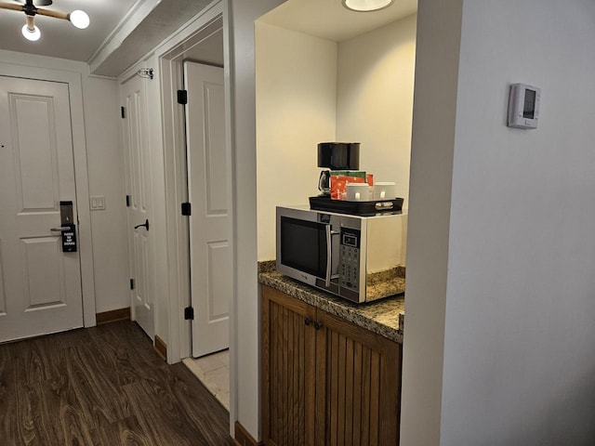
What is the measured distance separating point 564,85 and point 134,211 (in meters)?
3.03

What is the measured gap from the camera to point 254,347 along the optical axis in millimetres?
1805

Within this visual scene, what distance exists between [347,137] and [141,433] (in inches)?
72.9

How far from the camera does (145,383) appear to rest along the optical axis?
99.5 inches

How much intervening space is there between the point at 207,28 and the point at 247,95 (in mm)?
531

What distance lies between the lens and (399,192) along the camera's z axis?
165 centimetres

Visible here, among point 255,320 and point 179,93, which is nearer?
point 255,320

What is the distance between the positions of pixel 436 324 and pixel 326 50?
1.38m

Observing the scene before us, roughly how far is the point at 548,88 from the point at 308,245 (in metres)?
0.91

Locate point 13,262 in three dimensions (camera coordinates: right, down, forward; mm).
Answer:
(-2211, 308, 3064)

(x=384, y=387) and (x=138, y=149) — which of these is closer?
(x=384, y=387)

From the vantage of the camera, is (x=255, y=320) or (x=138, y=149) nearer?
(x=255, y=320)

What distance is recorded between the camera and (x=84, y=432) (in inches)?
81.0

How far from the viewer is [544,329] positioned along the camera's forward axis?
132cm

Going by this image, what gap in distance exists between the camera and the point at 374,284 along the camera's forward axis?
134cm

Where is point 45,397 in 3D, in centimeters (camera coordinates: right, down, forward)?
(-152, 105, 236)

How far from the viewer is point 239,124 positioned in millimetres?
1752

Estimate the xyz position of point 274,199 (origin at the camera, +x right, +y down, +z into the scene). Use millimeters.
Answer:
(-100, -104, 1734)

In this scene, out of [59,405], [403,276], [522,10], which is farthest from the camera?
[59,405]

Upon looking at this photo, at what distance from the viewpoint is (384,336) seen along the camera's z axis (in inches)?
45.8

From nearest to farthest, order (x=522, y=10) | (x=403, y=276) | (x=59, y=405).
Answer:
(x=522, y=10), (x=403, y=276), (x=59, y=405)

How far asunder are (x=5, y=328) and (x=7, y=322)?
0.05 meters

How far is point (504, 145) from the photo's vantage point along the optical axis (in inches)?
41.4
